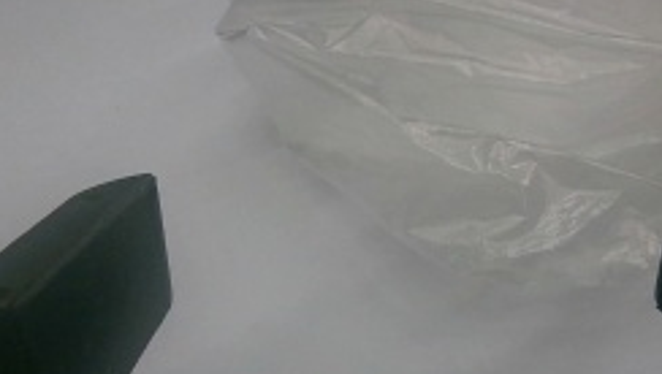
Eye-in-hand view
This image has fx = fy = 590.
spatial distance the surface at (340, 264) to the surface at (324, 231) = 1.7 cm
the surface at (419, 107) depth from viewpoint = 17.9 cm
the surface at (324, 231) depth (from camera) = 20.3 cm
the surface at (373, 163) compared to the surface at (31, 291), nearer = the surface at (31, 291)
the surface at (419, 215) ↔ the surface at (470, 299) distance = 3.8 cm
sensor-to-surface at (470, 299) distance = 17.6 cm
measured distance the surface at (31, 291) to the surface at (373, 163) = 11.2 cm
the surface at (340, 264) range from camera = 19.1 cm
